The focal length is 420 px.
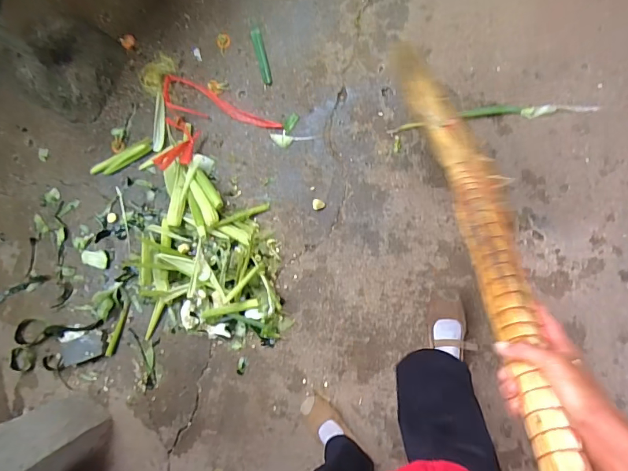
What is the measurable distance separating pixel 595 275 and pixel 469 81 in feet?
1.927

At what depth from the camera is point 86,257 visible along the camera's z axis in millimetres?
1237

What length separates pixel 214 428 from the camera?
119.3 cm

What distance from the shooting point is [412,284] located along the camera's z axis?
43.47 inches

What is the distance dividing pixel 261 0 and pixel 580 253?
108.3 centimetres

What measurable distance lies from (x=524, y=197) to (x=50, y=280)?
138.5 centimetres

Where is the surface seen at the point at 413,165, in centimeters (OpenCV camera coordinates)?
(26.1, -18.3, 110.4)

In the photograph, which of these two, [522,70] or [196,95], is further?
[196,95]

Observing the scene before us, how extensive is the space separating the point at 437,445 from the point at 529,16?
1.047 m

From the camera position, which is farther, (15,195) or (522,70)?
(15,195)

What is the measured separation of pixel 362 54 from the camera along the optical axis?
44.59 inches

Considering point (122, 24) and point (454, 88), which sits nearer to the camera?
point (454, 88)

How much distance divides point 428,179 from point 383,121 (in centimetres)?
19.4

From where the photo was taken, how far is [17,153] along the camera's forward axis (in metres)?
1.247

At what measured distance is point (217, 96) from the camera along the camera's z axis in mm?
1193

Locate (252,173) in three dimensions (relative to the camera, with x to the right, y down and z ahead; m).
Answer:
(-0.174, -0.175, 1.182)

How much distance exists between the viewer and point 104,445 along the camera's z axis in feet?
4.065

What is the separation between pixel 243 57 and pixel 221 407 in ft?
3.244

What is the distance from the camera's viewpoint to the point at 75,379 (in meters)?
1.262

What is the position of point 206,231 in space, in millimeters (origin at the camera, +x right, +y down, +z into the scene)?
(-298, -12, 1160)

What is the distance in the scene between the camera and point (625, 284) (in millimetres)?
1040
